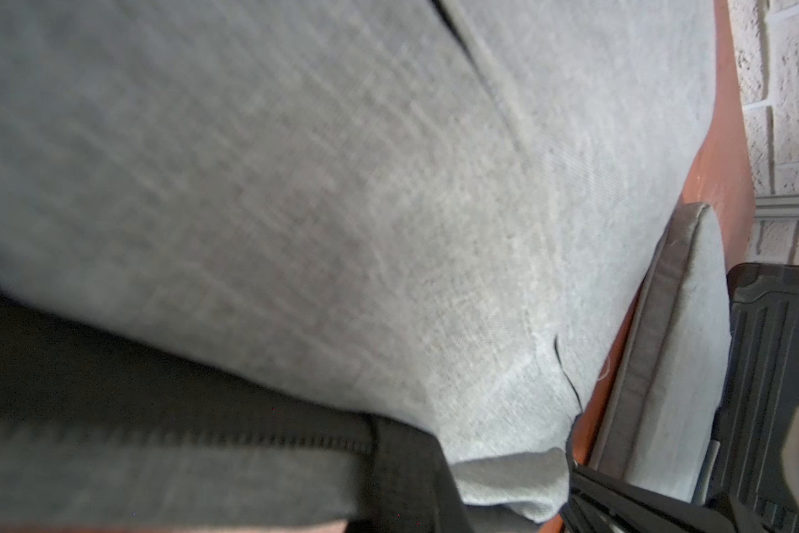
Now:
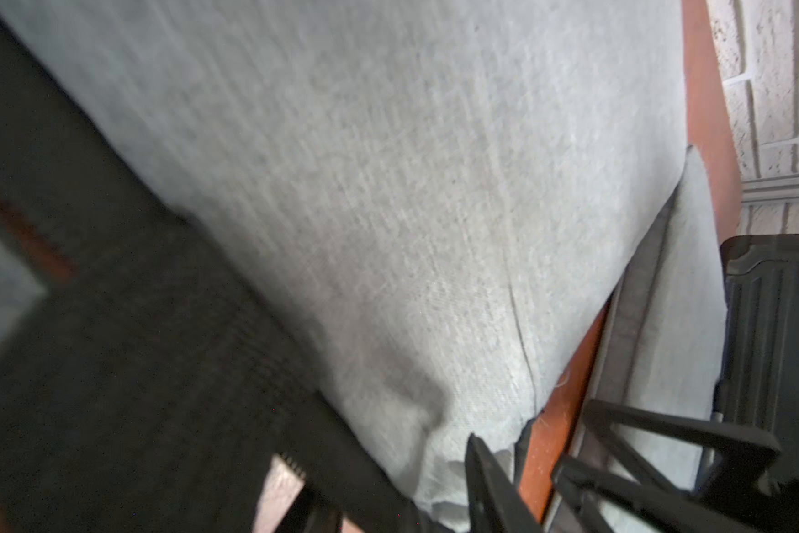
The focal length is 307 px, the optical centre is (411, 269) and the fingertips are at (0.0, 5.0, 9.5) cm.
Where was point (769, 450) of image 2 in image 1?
out of view
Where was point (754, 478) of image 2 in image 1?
out of view
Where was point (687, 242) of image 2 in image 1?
[698, 303]
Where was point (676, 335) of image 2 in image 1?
[682, 389]
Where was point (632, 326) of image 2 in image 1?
[641, 383]
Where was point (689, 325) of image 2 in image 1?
[694, 376]
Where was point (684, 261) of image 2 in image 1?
[693, 321]
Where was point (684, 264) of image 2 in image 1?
[693, 324]
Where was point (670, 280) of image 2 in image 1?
[679, 342]
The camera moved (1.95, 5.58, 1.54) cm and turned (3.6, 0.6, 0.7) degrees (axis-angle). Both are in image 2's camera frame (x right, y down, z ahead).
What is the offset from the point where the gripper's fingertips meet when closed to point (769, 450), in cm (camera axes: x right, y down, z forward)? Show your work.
In image 1: out of view, so can't triangulate
Depth by eye ≈ 11.6 cm
Right of the camera ≈ 13.6 cm
Down from the camera ≈ 6.4 cm
From the fingertips = (right, down, depth) - fingertips = (13.6, 6.4, 11.6) - (0.0, 5.0, 9.5) = (13.6, 1.4, 2.1) cm
Would closing now pinch that exact spot? no
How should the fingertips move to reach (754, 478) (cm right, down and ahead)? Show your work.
In image 1: out of view, so can't triangulate
Depth by eye ≈ 11.9 cm
Right of the camera ≈ 13.4 cm
Down from the camera ≈ 7.6 cm
From the fingertips = (right, down, depth) - fingertips = (13.4, 7.6, 11.9) - (0.0, 5.0, 9.5) = (13.4, 2.6, 2.4) cm
Would closing now pinch that exact spot? no
